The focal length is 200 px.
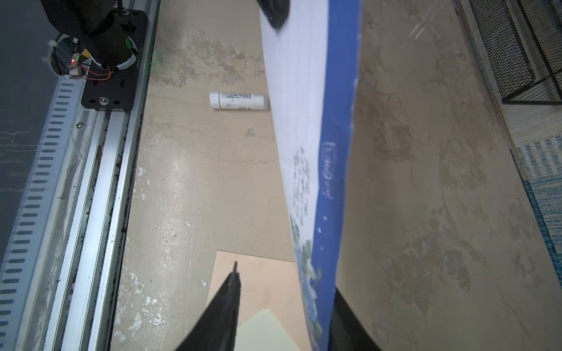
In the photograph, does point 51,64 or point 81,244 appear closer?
point 81,244

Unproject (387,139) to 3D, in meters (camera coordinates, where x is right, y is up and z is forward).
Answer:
(0.208, 0.060, 0.375)

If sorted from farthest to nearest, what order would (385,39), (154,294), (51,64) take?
(385,39) → (51,64) → (154,294)

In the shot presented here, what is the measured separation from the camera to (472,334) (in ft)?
0.985

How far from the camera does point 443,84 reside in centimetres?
43.3

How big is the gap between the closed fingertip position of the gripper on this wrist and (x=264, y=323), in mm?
226

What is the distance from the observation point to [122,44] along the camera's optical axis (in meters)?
0.315

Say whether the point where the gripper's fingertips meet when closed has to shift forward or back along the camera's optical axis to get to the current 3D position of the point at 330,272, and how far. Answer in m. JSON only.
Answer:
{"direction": "back", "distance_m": 0.029}

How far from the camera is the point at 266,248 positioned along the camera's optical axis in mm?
296

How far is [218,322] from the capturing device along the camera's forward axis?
6.6 centimetres

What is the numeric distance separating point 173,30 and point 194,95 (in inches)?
5.67

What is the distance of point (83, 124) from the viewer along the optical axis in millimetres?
309

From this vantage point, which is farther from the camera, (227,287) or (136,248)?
(136,248)

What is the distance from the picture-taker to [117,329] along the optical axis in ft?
0.822

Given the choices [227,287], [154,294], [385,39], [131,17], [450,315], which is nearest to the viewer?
[227,287]

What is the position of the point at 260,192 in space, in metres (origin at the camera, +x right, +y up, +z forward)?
(-0.028, -0.029, 0.318)

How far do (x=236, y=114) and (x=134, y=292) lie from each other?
28.7 centimetres

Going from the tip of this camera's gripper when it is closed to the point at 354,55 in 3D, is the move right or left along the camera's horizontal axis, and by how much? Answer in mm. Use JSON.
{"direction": "right", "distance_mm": 20}

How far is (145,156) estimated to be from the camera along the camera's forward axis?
31.1 cm

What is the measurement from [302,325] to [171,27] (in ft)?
1.750

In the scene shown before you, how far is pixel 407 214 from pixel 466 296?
14.3cm

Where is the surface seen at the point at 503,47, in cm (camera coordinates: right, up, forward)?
(37.8, 19.7, 33.0)

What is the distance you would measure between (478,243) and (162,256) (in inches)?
20.16

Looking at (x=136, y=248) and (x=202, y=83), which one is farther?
(x=202, y=83)

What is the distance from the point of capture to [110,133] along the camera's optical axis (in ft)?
1.036

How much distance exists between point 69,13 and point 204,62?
0.174m

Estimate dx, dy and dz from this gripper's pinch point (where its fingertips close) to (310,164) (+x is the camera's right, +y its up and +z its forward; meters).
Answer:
(0.012, 0.053, -0.029)
